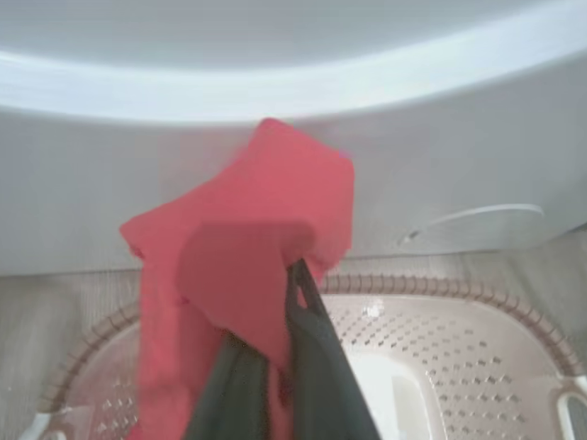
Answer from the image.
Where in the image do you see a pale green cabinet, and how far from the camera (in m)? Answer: This photo doesn't show any pale green cabinet.
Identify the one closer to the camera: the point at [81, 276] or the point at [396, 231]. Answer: the point at [396, 231]
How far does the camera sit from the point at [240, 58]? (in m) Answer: 0.129m
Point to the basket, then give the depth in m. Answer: [443, 286], 0.216m
